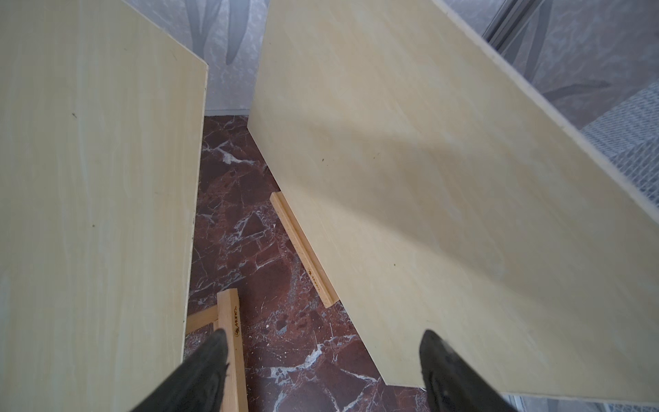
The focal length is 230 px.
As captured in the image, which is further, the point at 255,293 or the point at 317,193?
the point at 255,293

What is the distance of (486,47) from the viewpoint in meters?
0.145

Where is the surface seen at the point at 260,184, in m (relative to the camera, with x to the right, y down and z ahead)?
(-0.122, -0.042, 0.459)

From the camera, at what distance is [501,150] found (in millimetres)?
151

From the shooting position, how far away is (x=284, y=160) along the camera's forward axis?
1.191ft

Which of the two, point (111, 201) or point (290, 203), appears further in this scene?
point (290, 203)

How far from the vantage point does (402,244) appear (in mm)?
232

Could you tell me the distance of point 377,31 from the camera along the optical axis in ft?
0.633

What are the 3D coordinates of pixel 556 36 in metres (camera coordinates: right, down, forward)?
(0.331, -0.225, 0.325)

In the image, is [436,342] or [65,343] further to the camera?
[65,343]

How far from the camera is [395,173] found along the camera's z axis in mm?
215

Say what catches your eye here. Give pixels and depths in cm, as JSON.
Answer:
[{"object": "narrow wooden strip", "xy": [302, 250], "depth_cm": 36.1}]

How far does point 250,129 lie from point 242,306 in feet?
0.966

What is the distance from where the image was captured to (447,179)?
182 mm

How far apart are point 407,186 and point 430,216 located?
32 mm

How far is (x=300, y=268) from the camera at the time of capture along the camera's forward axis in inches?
16.20

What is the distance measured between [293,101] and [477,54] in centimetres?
21.2

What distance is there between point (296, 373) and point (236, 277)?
173 mm
